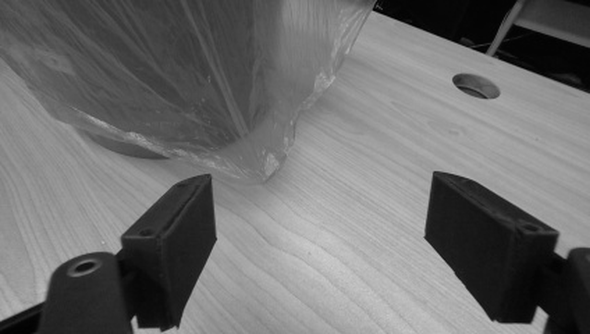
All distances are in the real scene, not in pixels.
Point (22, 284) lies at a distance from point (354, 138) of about twenty-three centimetres.
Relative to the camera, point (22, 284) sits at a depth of sixteen centimetres.
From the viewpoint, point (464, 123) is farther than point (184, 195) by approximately twenty centimetres.
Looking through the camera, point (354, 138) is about twenty-five centimetres away.
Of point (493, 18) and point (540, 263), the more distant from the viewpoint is point (493, 18).
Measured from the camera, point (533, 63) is one hundred sixty-seven centimetres away.
